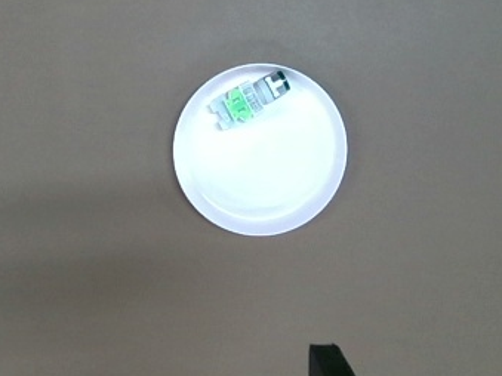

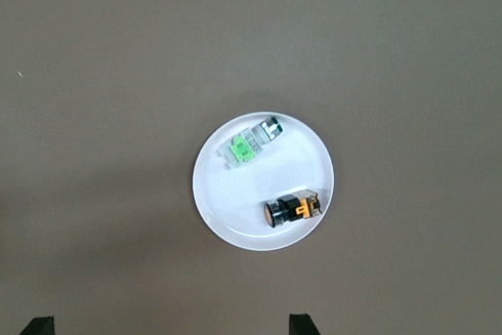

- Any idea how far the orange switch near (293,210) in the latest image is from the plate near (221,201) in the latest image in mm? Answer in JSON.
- {"value_mm": 97}
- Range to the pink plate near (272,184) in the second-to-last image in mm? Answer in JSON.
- {"value_mm": 630}
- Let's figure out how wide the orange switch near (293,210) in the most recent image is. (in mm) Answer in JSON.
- {"value_mm": 35}
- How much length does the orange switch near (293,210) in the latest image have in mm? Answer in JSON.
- {"value_mm": 70}
